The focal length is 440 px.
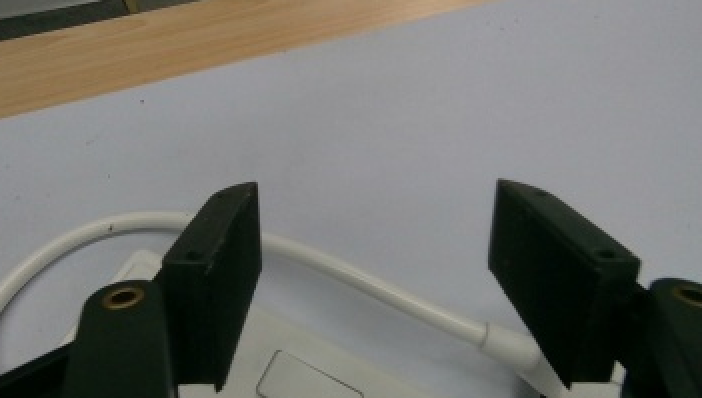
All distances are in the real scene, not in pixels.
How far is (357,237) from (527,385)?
84mm

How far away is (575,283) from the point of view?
7.8cm

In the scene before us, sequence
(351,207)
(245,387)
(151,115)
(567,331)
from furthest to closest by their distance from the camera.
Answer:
1. (151,115)
2. (351,207)
3. (245,387)
4. (567,331)

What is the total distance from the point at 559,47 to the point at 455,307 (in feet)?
0.60

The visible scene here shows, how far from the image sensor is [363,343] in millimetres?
164

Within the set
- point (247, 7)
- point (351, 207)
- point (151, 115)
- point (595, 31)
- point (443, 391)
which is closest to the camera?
point (443, 391)

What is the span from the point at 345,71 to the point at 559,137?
0.12 m

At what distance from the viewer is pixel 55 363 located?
0.213 ft

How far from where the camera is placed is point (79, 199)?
7.36 inches

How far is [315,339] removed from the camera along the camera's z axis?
0.14 meters

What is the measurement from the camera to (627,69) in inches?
10.11

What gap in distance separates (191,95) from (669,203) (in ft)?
0.79

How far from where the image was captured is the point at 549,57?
0.26 m

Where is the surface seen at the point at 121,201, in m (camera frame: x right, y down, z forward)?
(-0.102, 0.001, 0.188)

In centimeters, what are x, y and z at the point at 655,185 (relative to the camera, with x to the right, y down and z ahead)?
(14.5, -0.7, 21.3)

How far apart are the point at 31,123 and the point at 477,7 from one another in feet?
0.87

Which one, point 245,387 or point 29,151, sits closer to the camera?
point 245,387

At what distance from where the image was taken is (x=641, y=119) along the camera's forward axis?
236mm

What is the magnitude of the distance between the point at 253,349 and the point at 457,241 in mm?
98

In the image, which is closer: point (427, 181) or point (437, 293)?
point (437, 293)

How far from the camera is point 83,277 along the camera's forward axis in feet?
0.55

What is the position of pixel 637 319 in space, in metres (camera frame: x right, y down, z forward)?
(0.046, 0.019, 0.072)
